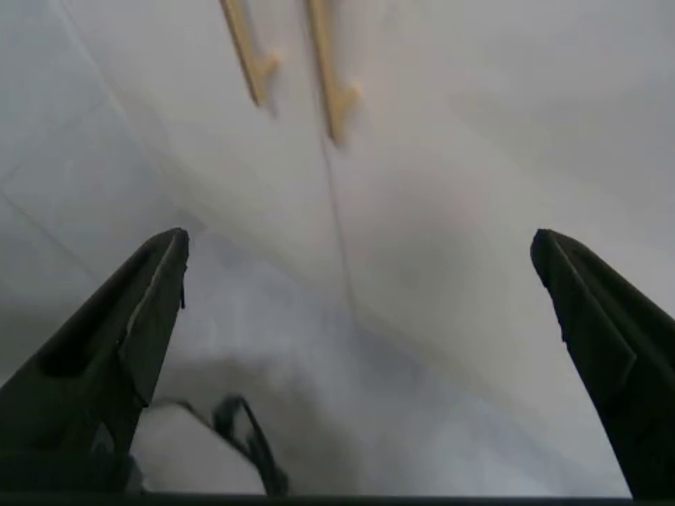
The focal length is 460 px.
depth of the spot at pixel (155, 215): 850 mm
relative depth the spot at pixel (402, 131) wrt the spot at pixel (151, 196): -509 mm
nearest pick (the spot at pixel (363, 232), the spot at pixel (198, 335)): The spot at pixel (363, 232)
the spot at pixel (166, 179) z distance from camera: 802 mm
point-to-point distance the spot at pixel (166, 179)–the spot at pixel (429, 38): 655 mm
